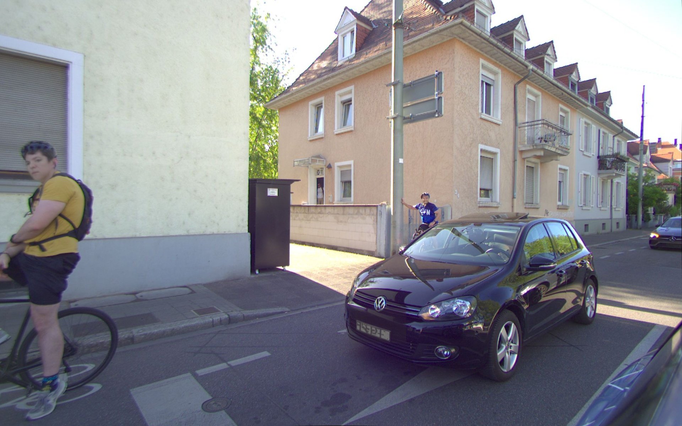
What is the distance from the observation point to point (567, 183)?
64.8 ft

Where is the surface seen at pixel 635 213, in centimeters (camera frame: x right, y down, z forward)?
(2638, 43, 3112)

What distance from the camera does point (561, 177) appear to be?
18.8 metres

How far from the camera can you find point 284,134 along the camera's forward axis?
20.6 metres

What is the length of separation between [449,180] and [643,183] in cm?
2972

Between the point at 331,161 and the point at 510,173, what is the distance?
7919mm

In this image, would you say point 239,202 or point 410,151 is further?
point 410,151

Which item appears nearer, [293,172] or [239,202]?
[239,202]

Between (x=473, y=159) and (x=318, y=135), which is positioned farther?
(x=318, y=135)

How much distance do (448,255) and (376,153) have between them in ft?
33.0

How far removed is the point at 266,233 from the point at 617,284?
742 cm

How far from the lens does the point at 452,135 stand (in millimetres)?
12154

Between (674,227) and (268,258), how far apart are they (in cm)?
1751

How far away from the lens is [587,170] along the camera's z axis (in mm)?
21590

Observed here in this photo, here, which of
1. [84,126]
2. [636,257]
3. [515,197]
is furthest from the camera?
[515,197]

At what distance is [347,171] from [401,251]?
12.4 metres

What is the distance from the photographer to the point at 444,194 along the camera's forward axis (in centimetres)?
1241

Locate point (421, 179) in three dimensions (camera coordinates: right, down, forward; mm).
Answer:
(3170, -1069, 13159)

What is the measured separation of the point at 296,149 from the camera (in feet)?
64.4

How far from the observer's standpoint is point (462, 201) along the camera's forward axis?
12.4 m

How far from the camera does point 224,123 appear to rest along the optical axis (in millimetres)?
6903

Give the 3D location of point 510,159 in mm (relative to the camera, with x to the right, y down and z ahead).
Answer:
(7297, -2016, 14803)

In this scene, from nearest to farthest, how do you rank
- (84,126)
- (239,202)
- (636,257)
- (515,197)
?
(84,126), (239,202), (636,257), (515,197)
